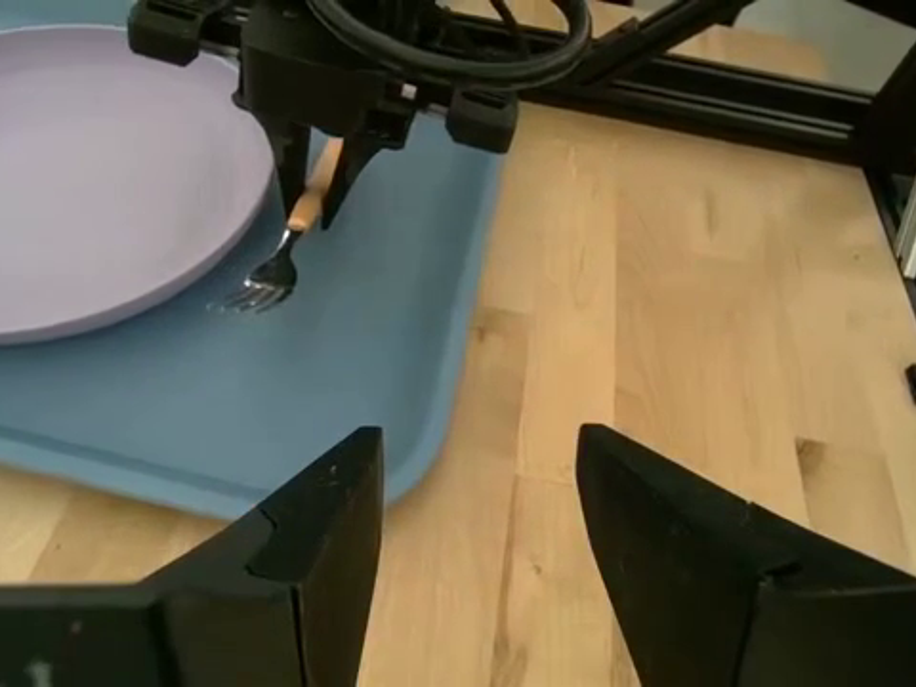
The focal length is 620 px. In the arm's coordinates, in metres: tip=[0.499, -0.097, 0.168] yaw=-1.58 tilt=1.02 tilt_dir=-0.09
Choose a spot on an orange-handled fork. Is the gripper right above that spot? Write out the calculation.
Orange-handled fork: at (289, 237)
Going straight down, the gripper lands at: (401, 659)
Gap right in the picture: about -0.066 m
Gap up in the picture: about 0.196 m
Picture right, in the arm's axes = (cos(yaw), sin(yaw)) = (cos(-1.58), sin(-1.58)) = (-0.009, -1.000)
Picture up, in the arm's axes = (-sin(yaw), cos(yaw)) = (1.000, -0.009)
Move = gap right * picture right + gap up * picture up = -0.066 * (-0.009, -1.000) + 0.196 * (1.000, -0.009) = (0.197, 0.064) m
New position = tip + move = (0.499, -0.097) + (0.197, 0.064) = (0.696, -0.033) m
Length of the move = sqrt(0.197^2 + 0.064^2) = 0.207 m
Lined up (within 0.02 m)? 0.207 >= 0.02, so no
